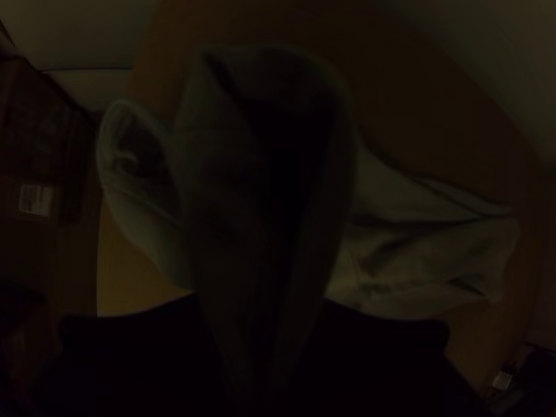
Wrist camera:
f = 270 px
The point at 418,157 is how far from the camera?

0.270 metres.

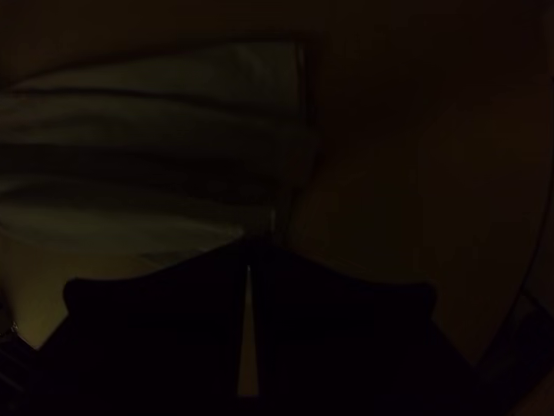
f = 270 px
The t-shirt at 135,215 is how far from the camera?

0.163 metres.

